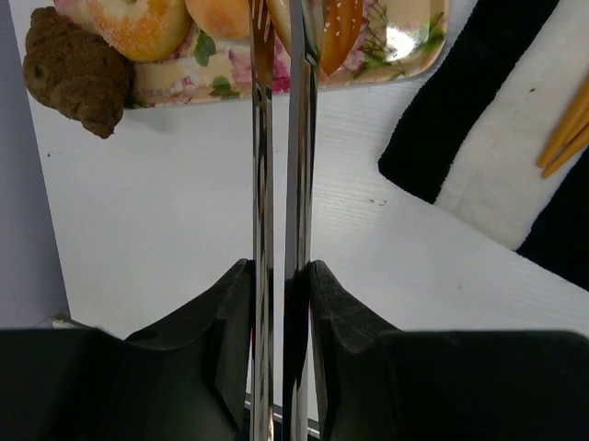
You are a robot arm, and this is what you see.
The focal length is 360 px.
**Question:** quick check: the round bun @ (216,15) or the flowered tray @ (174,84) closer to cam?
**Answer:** the round bun

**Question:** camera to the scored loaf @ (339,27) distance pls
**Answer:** about 17.9 cm

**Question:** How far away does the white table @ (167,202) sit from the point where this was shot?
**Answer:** about 33.8 cm

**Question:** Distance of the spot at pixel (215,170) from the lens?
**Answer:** about 30.5 cm

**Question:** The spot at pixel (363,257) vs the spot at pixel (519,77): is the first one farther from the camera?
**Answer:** yes

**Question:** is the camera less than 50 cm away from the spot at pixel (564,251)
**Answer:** yes

